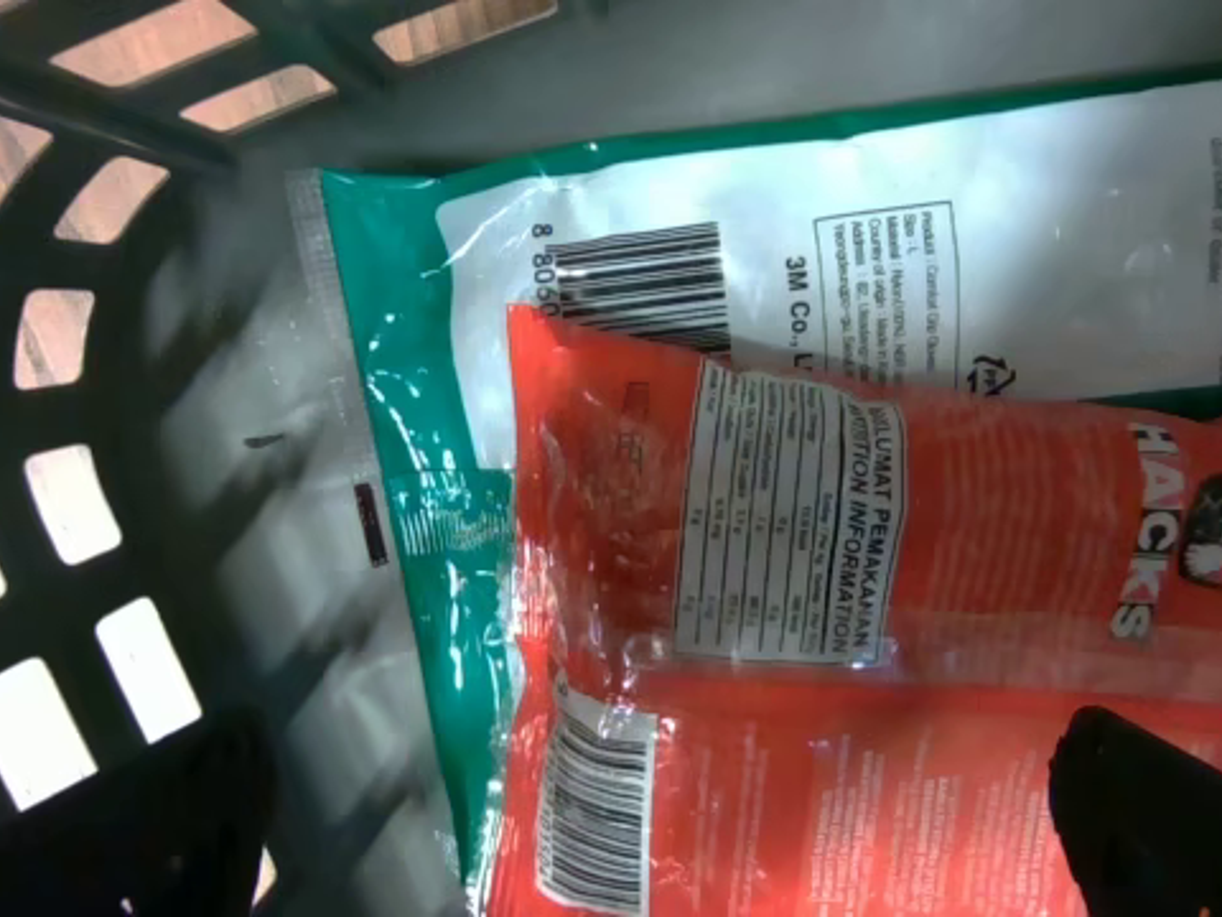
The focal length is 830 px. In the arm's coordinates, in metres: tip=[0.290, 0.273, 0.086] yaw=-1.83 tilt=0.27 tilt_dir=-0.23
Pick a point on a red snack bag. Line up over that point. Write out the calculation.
Red snack bag: at (849, 571)
Spot straight below the gripper: (651, 657)
Offset right in the picture ≈ 0.027 m
Offset up in the picture ≈ 0.014 m
Picture right, in the arm's axes = (cos(yaw), sin(yaw)) = (cos(-1.83), sin(-1.83)) = (-0.256, -0.967)
Picture up, in the arm's axes = (-sin(yaw), cos(yaw)) = (0.967, -0.256)
Move = offset right * picture right + offset up * picture up = 0.027 * (-0.256, -0.967) + 0.014 * (0.967, -0.256) = (0.007, -0.030) m
Goal = tip + move = (0.290, 0.273) + (0.007, -0.030) = (0.297, 0.243) m
Length of the move = sqrt(0.007^2 + (-0.030)^2) = 0.031 m
Lined up before the move (within 0.02 m)? 0.031 >= 0.02, so no
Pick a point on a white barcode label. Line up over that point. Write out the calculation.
White barcode label: at (602, 747)
Spot straight below the gripper: (651, 657)
Offset right in the picture ≈ -0.008 m
Offset up in the picture ≈ -0.017 m
Picture right, in the arm's axes = (cos(yaw), sin(yaw)) = (cos(-1.83), sin(-1.83)) = (-0.256, -0.967)
Picture up, in the arm's axes = (-sin(yaw), cos(yaw)) = (0.967, -0.256)
Move = offset right * picture right + offset up * picture up = -0.008 * (-0.256, -0.967) + (-0.017) * (0.967, -0.256) = (-0.014, 0.012) m
Goal = tip + move = (0.290, 0.273) + (-0.014, 0.012) = (0.276, 0.285) m
Length of the move = sqrt((-0.014)^2 + 0.012^2) = 0.018 m
Lined up before the move (within 0.02 m)? 0.018 < 0.02, so yes
